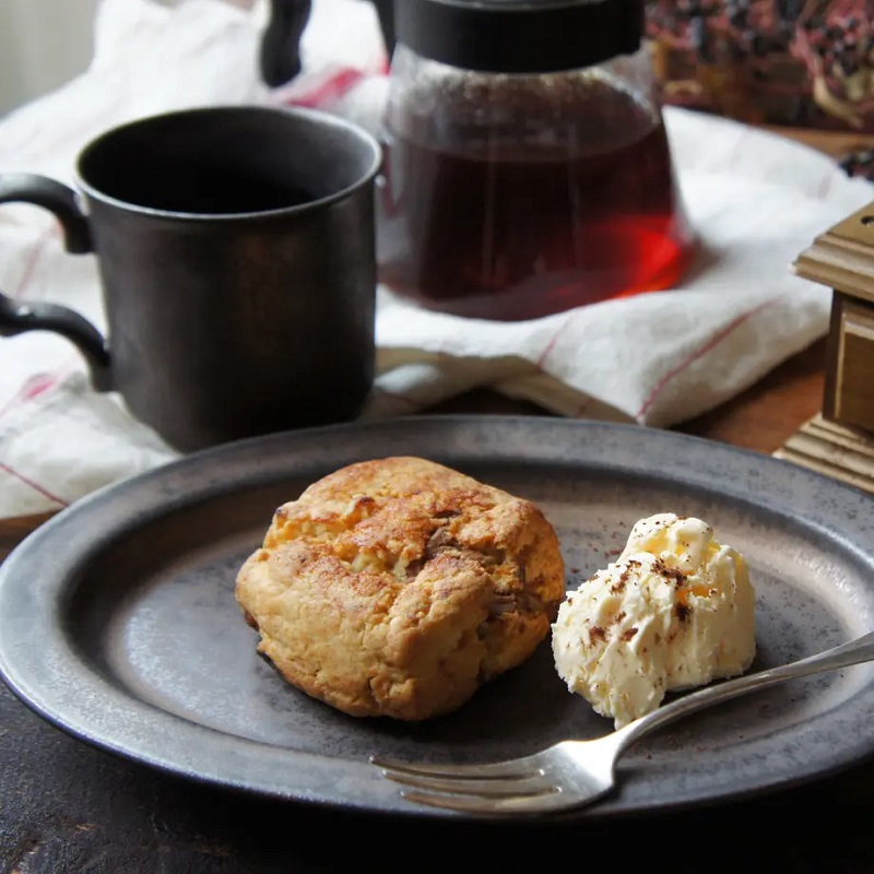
Question: How wide do my fingers need to spread to hold the baked scone with chocolate chunks at (400, 588)?
Answer: 0.08 metres

Question: Could you check which is nearer to the camera, the whipped cream dollop or the dark red tea liquid?
Answer: the whipped cream dollop

Question: I'd like the real length of the whipped cream dollop, please.
Answer: 0.05 metres

